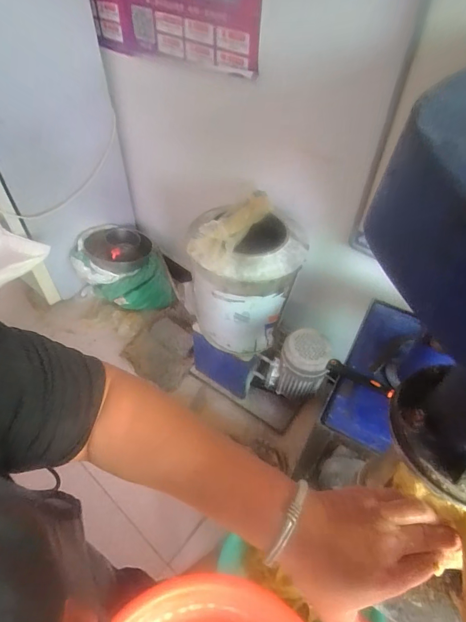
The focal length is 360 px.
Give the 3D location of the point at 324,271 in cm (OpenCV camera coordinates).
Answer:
(33.7, -14.5, 131.1)

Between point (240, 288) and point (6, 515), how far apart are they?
832mm

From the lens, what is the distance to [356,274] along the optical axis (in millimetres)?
1241

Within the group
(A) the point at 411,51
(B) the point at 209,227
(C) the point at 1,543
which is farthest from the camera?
(B) the point at 209,227

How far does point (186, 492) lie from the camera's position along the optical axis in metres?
0.307

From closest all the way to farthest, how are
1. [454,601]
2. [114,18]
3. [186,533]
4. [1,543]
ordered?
[1,543] < [454,601] < [186,533] < [114,18]

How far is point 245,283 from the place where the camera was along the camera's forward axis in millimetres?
980

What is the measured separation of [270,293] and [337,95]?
56.1 cm

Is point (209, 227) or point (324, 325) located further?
point (324, 325)

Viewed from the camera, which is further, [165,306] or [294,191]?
[165,306]

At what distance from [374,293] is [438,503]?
99.1 cm

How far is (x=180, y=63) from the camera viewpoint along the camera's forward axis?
56.26 inches

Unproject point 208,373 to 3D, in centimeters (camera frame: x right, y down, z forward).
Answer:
(-11.4, 28.9, 165.2)

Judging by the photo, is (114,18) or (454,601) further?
(114,18)

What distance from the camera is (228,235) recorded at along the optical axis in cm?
101.0

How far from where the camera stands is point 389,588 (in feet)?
0.877

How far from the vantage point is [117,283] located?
1.699 metres

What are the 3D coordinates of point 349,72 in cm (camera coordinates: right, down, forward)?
(28.3, -57.7, 86.4)

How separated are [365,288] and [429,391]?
95.3 centimetres

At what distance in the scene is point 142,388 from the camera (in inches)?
13.44

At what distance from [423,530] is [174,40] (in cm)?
177.4

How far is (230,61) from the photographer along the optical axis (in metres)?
1.204

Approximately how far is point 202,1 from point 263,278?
0.890 m
